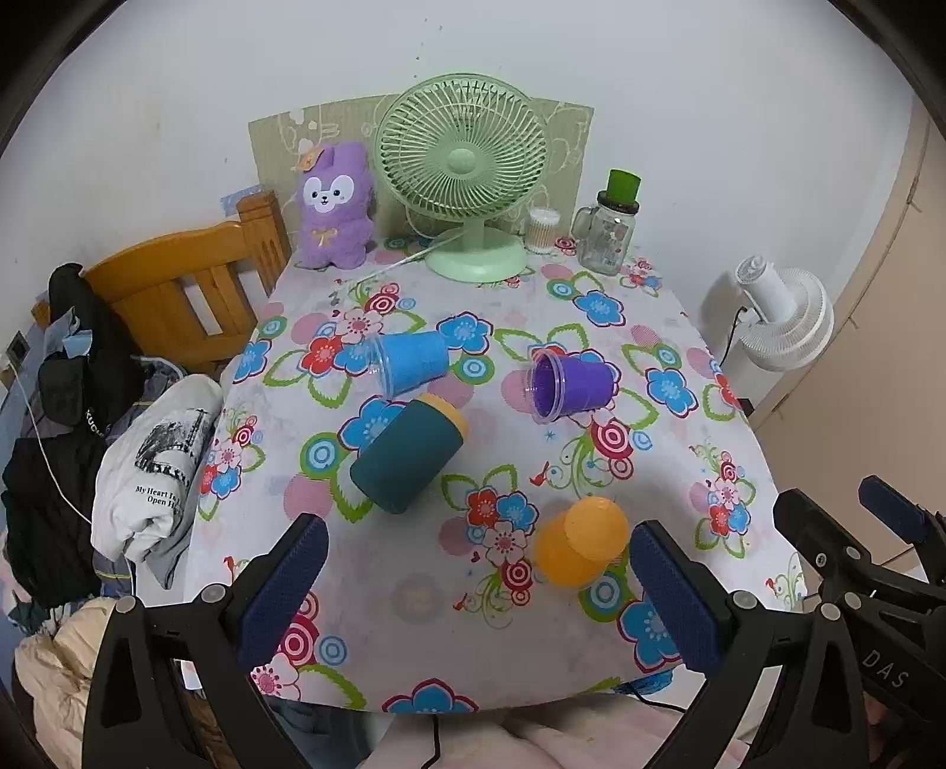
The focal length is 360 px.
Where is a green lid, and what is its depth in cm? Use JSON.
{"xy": [623, 186], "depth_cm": 47.7}
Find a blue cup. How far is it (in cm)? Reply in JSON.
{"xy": [408, 368], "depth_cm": 38.9}
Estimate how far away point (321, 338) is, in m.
0.483
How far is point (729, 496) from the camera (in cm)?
36.1
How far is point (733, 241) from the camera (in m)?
0.685
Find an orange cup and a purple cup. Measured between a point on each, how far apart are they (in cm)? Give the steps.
Orange cup: pixel (583, 542), depth ≈ 25.4 cm
Purple cup: pixel (571, 383), depth ≈ 36.8 cm
Offset across the image ≈ 12.9 cm
Depth offset = 36.8 - 25.4 = 11.4 cm
Total distance = √(offset across the image² + depth offset²) = √(12.9² + 11.4²) = 17.2 cm
